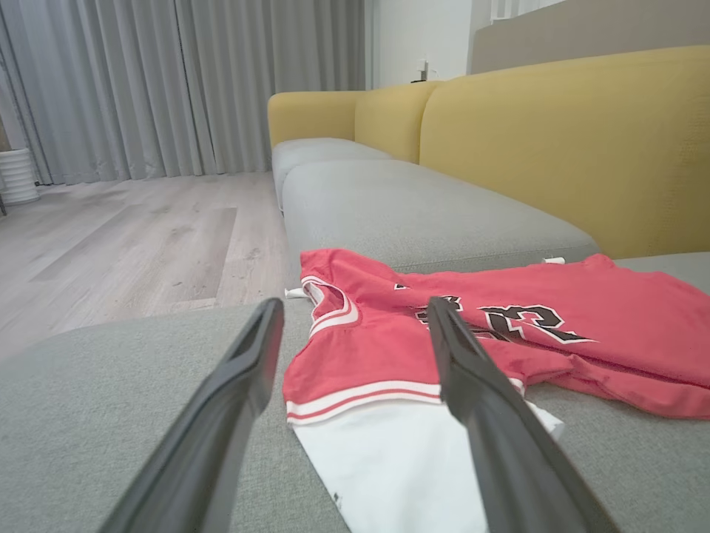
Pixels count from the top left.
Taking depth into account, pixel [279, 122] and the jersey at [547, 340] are 2.643m apart.
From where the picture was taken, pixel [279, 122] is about 2.593m away.
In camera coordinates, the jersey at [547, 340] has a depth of 0.277m.
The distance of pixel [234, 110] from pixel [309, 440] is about 3.473m.
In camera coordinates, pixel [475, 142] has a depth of 1.166m.
